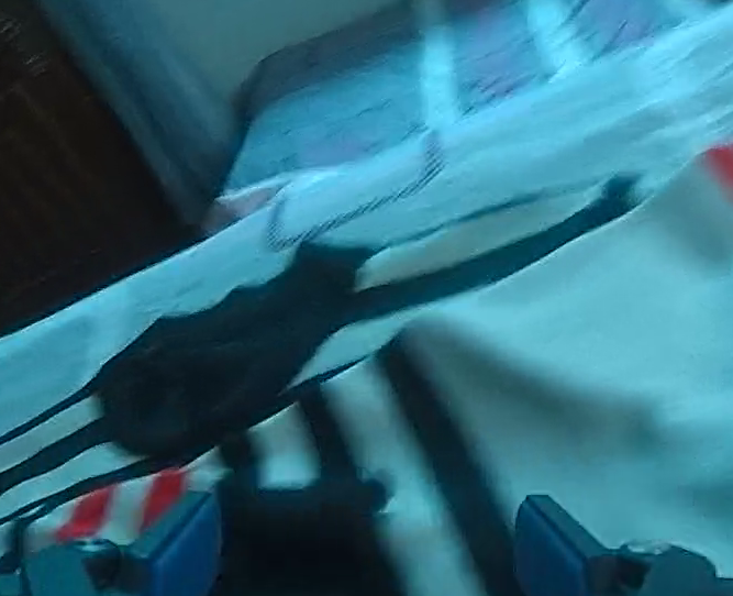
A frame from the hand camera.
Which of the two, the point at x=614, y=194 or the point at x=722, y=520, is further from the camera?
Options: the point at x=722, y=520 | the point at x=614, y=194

the point at x=614, y=194

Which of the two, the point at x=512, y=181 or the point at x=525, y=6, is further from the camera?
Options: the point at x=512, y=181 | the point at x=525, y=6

the point at x=525, y=6

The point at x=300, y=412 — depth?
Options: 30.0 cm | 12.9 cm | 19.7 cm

30.0 cm

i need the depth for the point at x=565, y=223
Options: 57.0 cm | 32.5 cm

32.5 cm

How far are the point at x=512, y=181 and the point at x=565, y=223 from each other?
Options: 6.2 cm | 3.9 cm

6.2 cm

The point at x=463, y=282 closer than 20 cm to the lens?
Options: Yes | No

No

